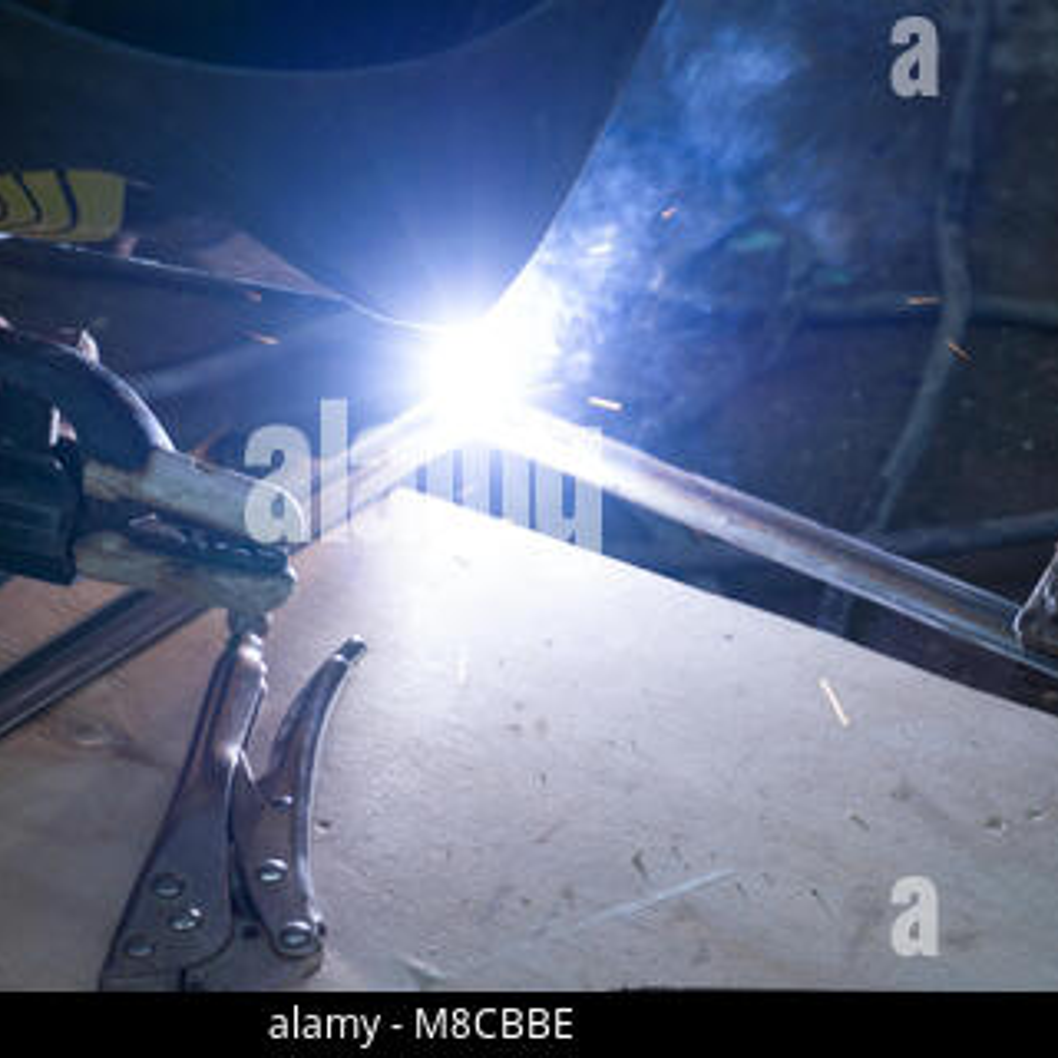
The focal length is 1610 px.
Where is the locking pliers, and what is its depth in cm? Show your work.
Position in the image: (233, 844)
Edges: (193, 990), (259, 623)
Size in the image = √((259 − 193)² + (990 − 623)²) = 373 px
Actual size ≈ 14.0 cm
Depth = focal length × actual size / size in the image = 1610 × 14.0 / 373 = 60.4 cm
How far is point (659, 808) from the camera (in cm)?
65.8
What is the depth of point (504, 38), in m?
0.572
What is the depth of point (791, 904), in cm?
62.3
